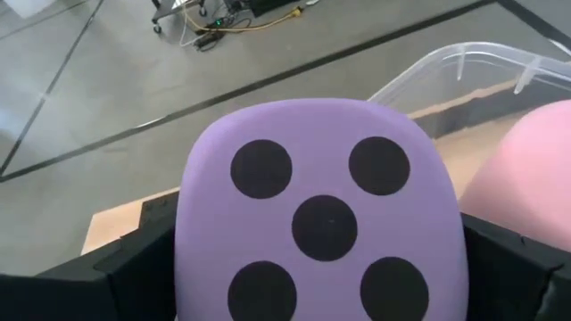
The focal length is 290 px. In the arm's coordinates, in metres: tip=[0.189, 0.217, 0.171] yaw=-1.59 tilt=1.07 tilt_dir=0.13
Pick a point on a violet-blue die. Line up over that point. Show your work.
Violet-blue die: at (320, 214)
Where the gripper would land: (313, 213)
Error right in the picture: about 0.007 m
Error up in the picture: about -0.018 m
Picture right, in the arm's axes = (cos(yaw), sin(yaw)) = (cos(-1.59), sin(-1.59)) = (-0.019, -1.000)
Picture up, in the arm's axes = (-sin(yaw), cos(yaw)) = (1.000, -0.019)
Move = error right * picture right + error up * picture up = 0.007 * (-0.019, -1.000) + (-0.018) * (1.000, -0.019) = (-0.018, -0.007) m
Target = tip + move = (0.189, 0.217) + (-0.018, -0.007) = (0.171, 0.210) m
Length of the move = sqrt((-0.018)^2 + (-0.007)^2) = 0.019 m
Lined up to begin with (within 0.02 m)? 0.019 < 0.02, so yes
